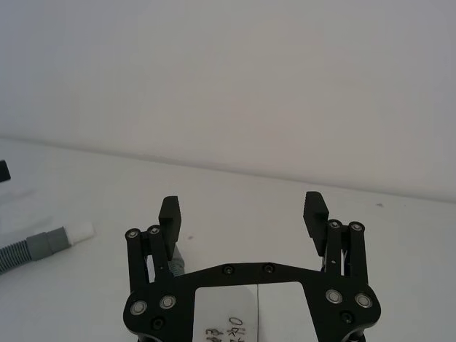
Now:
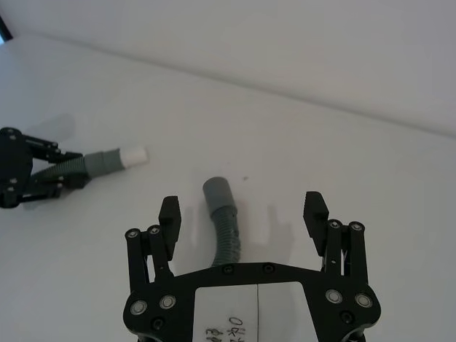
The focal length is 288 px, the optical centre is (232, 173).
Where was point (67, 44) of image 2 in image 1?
[5, 145]
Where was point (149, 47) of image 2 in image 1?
[91, 142]
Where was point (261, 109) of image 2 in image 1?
[197, 184]
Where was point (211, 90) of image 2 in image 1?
[151, 173]
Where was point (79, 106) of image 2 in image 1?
[19, 196]
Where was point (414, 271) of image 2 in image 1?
hidden
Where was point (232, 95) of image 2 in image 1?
[170, 176]
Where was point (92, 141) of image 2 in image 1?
[33, 226]
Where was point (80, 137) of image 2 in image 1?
[20, 224]
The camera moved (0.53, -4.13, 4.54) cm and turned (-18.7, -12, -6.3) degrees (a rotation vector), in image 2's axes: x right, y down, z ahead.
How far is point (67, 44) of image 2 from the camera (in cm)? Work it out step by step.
In image 1: (5, 145)
Lens distortion: small
Without the rotation = (5, 145) rotated by (18.7, 12, 6.3) degrees = (83, 32)
Shift in x = 83 - 67 = 16 px
Pixels from centre = 83 - 232 = -149 px
Depth = (focal length × move right - pixels from centre × move ahead) / shift = (288 × 0.53 - (-149) × 4.54) / 16 = (152.64 - (-676.46)) / 16 = 829.1 / 16 = 51.8 cm
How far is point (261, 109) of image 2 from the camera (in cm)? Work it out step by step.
In image 1: (197, 184)
Lens distortion: small
Without the rotation = (197, 184) rotated by (18.7, 12, 6.3) degrees = (262, 87)
Shift in y = 87 - 109 = -22 px
Pixels from centre = 87 - 173 = -86 px
Depth = (focal length × move down - pixels from centre × move ahead) / shift = (288 × (-4.13) - (-86) × 4.54) / (-22) = (-1189.44 - (-390.44)) / (-22) = -799 / (-22) = 36.3 cm
